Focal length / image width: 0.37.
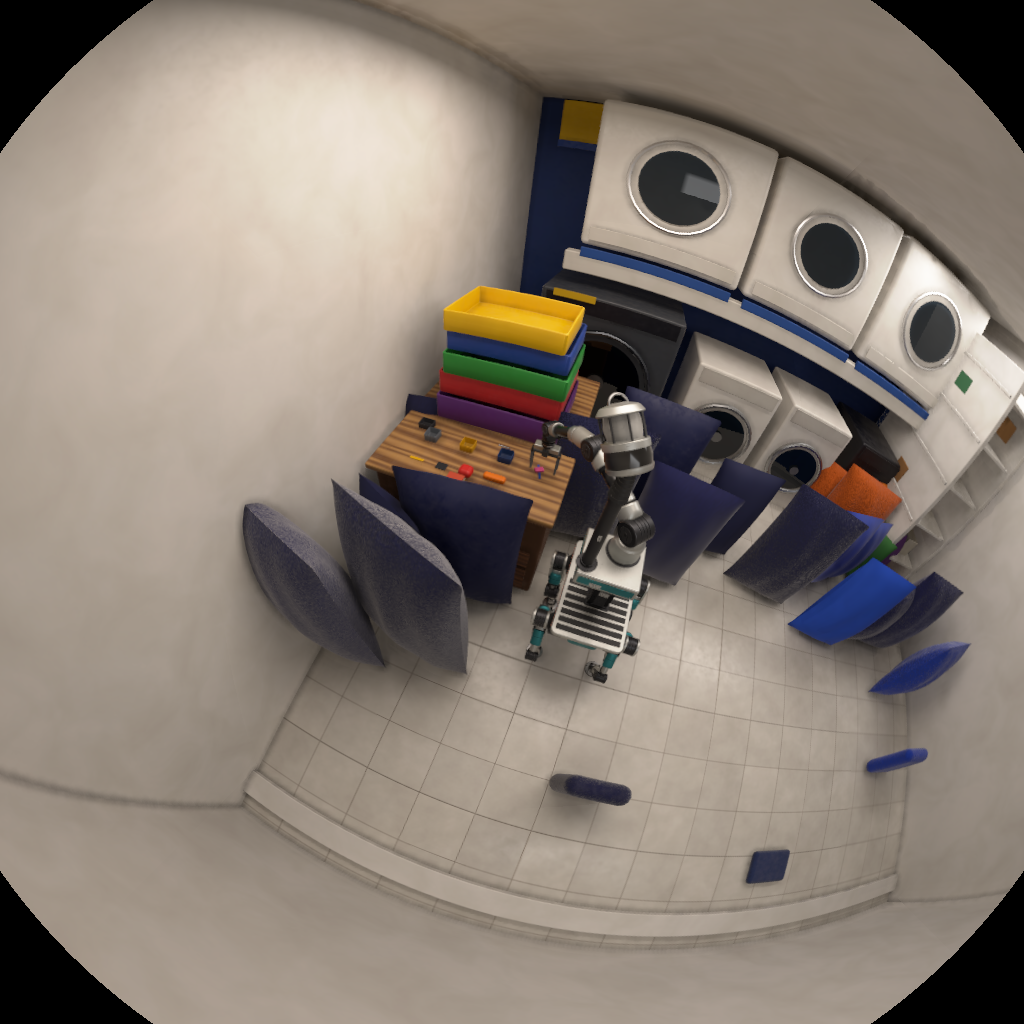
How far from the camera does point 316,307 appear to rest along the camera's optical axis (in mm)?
1197

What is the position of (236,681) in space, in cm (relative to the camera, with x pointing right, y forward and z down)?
(-128.2, 130.1, 78.9)

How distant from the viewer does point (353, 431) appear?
1.79 m

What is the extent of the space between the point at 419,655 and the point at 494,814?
1.00 metres

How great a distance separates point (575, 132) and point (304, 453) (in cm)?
341.1

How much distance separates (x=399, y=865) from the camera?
4.172ft

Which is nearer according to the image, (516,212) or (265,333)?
(265,333)

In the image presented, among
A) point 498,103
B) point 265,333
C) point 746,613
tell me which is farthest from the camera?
point 746,613

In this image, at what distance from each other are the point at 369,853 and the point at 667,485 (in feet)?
8.44

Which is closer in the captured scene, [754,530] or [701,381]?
[701,381]

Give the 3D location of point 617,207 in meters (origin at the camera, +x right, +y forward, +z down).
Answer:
(0.759, 2.017, -2.190)

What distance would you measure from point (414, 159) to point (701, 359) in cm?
247.2

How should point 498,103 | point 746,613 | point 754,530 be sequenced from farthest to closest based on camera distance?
point 754,530 → point 746,613 → point 498,103

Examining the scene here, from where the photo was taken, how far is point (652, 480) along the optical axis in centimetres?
197.7

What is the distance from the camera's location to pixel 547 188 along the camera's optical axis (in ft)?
8.56

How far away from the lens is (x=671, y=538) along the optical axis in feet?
6.81

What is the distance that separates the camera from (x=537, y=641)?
1.93 metres

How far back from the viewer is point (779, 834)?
137.3 cm

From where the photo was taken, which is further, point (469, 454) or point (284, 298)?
point (469, 454)

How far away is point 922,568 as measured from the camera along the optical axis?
220.0 centimetres

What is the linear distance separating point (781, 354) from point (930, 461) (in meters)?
1.89

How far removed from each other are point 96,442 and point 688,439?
2.61m

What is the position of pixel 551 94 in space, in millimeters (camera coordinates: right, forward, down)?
(336, 1763, -3555)
